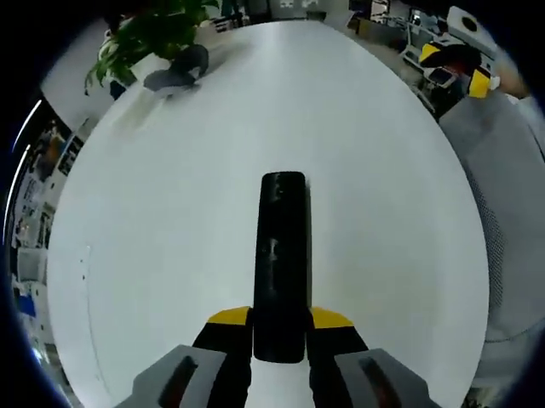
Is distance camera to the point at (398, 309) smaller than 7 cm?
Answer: no
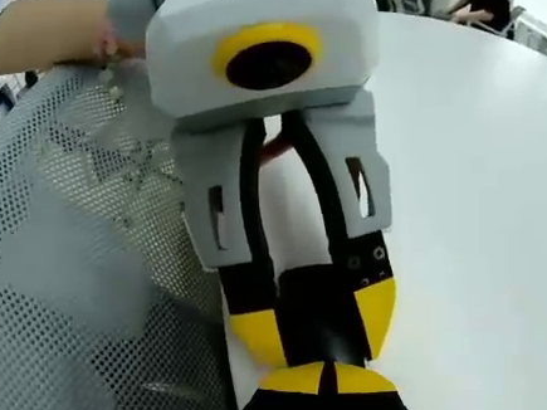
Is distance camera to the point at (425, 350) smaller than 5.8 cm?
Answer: no
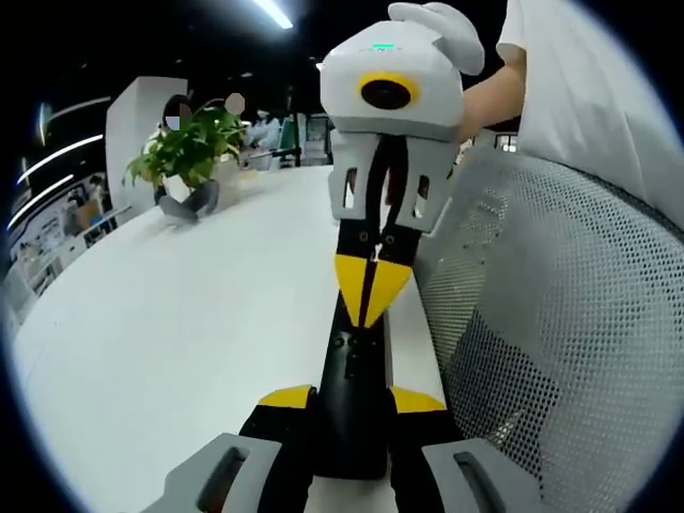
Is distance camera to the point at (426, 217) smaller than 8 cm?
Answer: no
